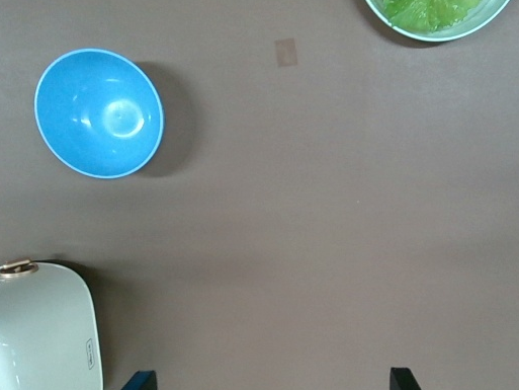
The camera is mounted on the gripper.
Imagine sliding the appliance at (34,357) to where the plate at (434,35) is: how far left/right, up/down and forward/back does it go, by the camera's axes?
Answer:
42.5 cm to the right, then 35.2 cm up, then 4.9 cm forward
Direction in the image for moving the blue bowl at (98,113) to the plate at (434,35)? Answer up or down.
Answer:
Up
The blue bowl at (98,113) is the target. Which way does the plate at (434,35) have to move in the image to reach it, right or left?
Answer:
Left
